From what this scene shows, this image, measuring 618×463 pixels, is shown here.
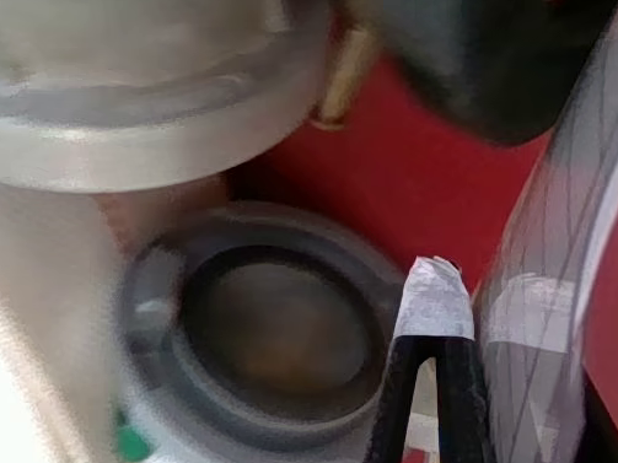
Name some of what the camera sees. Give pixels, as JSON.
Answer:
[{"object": "inspection card", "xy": [587, 192]}]

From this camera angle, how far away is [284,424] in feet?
0.79

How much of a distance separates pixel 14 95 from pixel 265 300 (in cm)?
11.7

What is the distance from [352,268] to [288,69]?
0.11m

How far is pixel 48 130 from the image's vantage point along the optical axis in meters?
0.16

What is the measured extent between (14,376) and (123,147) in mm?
105

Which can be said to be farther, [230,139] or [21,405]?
[21,405]

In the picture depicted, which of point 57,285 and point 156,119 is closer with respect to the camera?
point 156,119

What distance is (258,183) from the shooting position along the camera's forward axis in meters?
0.30

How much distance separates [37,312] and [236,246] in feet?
0.21

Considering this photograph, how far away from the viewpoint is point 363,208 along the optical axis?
28.1 centimetres

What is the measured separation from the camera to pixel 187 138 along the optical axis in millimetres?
167

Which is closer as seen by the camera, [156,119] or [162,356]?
[156,119]

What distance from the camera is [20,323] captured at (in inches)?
9.02

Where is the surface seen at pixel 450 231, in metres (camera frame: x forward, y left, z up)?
(0.264, -0.047, 0.000)

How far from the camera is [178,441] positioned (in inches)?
9.03

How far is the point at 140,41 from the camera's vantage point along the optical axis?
160mm

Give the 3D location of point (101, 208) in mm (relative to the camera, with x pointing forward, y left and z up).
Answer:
(245, 60, 6)
